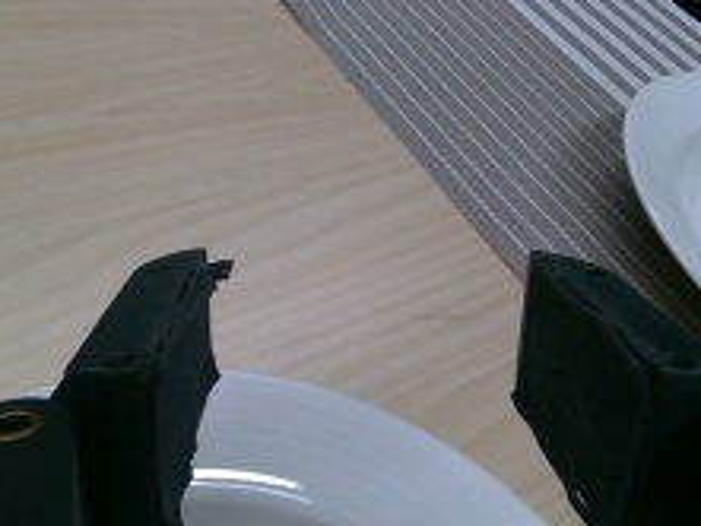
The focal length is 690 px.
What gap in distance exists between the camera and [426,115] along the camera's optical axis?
1.096 feet

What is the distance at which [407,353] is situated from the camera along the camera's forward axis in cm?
24.2

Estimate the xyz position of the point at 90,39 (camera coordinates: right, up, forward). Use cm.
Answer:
(-11.6, 10.0, 30.1)

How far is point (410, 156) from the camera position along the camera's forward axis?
1.023 feet

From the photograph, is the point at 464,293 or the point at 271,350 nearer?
the point at 271,350

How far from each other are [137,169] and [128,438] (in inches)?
8.06

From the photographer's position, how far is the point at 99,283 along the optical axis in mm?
223

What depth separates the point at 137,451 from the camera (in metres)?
0.07

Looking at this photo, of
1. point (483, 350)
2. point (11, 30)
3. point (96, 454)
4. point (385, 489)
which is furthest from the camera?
point (11, 30)

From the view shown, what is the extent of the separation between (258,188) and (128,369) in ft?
0.68

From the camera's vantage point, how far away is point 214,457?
158 mm

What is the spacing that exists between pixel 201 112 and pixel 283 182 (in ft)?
0.16

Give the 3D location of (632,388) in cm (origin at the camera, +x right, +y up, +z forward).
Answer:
(2.8, -1.3, 7.1)

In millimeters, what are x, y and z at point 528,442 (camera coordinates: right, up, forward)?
(59, -60, 233)

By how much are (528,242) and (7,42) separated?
23.6cm

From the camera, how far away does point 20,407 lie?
0.229 ft

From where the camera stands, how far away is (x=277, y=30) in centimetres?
34.6

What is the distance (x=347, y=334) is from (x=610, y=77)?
26.2 cm

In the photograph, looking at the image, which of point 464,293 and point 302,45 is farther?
point 302,45

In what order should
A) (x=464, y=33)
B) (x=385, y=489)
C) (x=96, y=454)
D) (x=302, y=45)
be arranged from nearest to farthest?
(x=96, y=454) < (x=385, y=489) < (x=302, y=45) < (x=464, y=33)

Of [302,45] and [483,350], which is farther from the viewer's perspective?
[302,45]

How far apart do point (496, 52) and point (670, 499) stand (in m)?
0.35

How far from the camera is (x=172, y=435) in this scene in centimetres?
7.7
